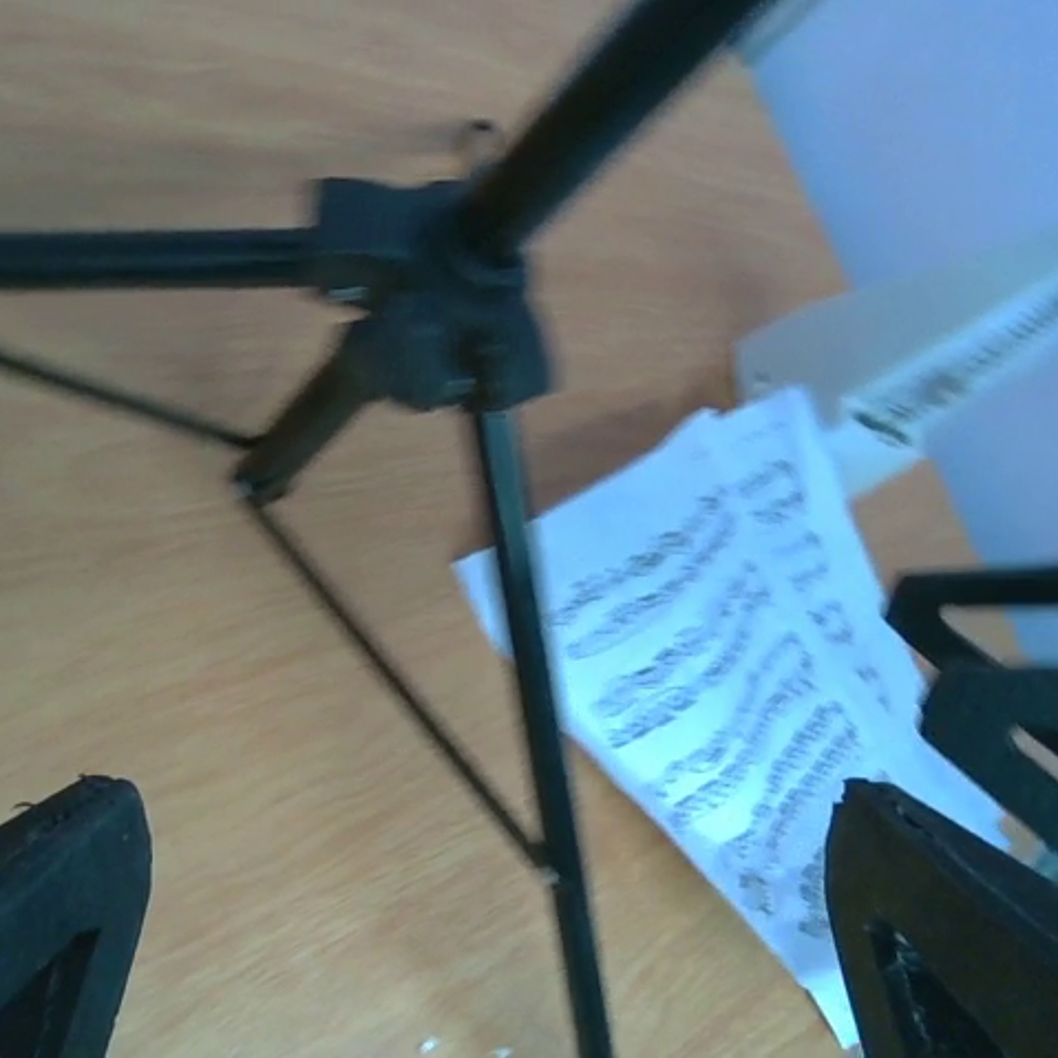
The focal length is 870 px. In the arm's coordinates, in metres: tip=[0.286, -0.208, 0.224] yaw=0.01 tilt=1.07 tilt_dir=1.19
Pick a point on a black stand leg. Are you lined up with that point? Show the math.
Black stand leg: pixel (504, 489)
Where the gripper would land if lowered straight down: (72, 916)
Offset right in the picture ≈ 0.050 m
Offset up in the picture ≈ 0.093 m
Picture right, in the arm's axes = (cos(yaw), sin(yaw)) = (cos(0.01), sin(0.01)) = (1.000, 0.010)
Picture up, in the arm's axes = (-sin(yaw), cos(yaw)) = (-0.010, 1.000)
Move = offset right × picture right + offset up × picture up = 0.050 × (1.000, 0.010) + 0.093 × (-0.010, 1.000) = (0.049, 0.093) m
Goal = tip + move = (0.286, -0.208) + (0.049, 0.093) = (0.335, -0.115) m
Distance to move = √(0.049² + 0.093²) = 0.105 m
Lined up (within 0.02 m)? 0.105 ≥ 0.02, so no
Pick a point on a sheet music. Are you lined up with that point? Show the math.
Sheet music: pixel (736, 681)
Where the gripper would land if lowered straight down: (72, 916)
Offset right in the picture ≈ 0.279 m
Offset up in the picture ≈ 0.119 m
Picture right, in the arm's axes = (cos(yaw), sin(yaw)) = (cos(0.01), sin(0.01)) = (1.000, 0.010)
Picture up, in the arm's axes = (-sin(yaw), cos(yaw)) = (-0.010, 1.000)
Move = offset right × picture right + offset up × picture up = 0.279 × (1.000, 0.010) + 0.119 × (-0.010, 1.000) = (0.278, 0.122) m
Goal = tip + move = (0.286, -0.208) + (0.278, 0.122) = (0.564, -0.086) m
Distance to move = √(0.278² + 0.122²) = 0.304 m
Lined up (within 0.02 m)? 0.304 ≥ 0.02, so no
